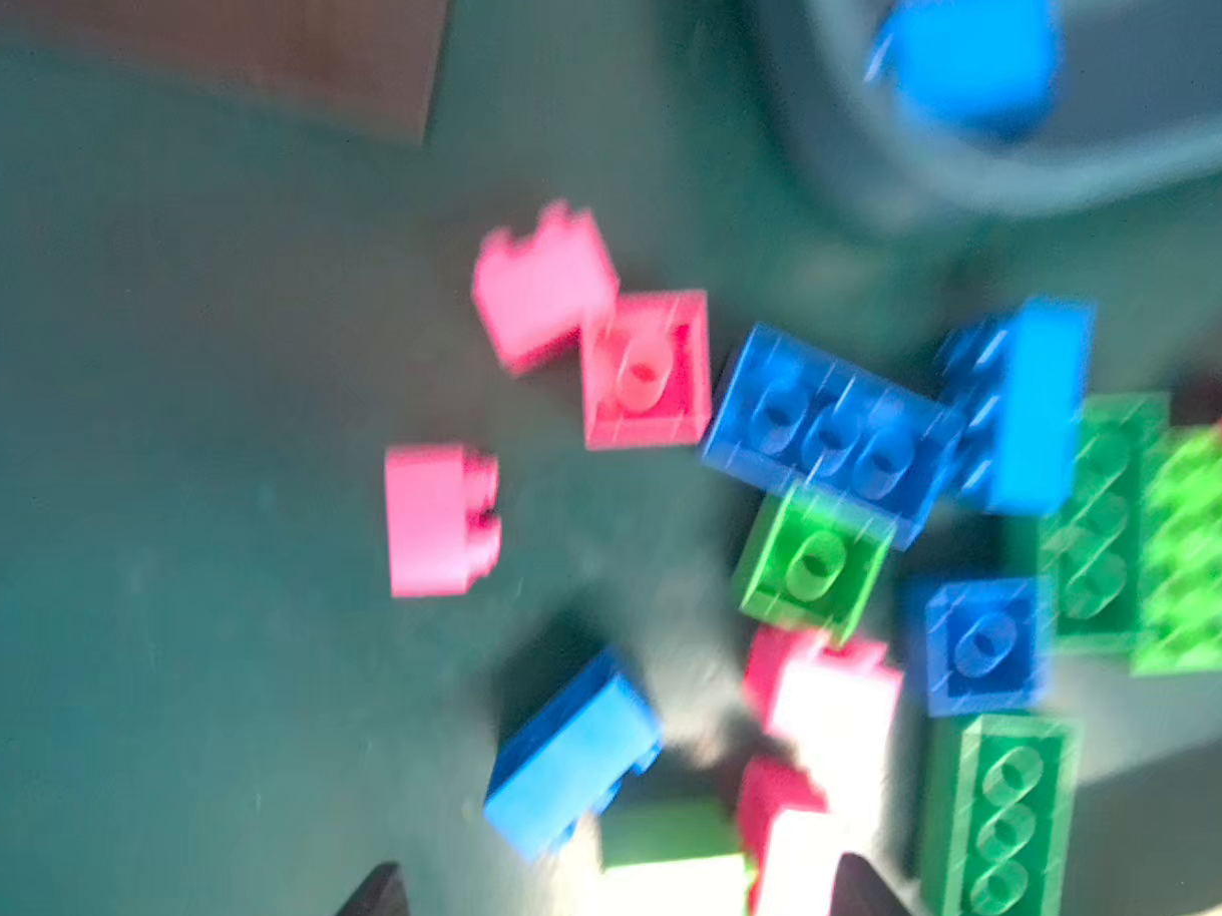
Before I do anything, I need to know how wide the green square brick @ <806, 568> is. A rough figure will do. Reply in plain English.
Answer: Just about 4 cm.
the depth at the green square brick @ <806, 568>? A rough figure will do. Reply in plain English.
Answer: 19 cm from the camera.
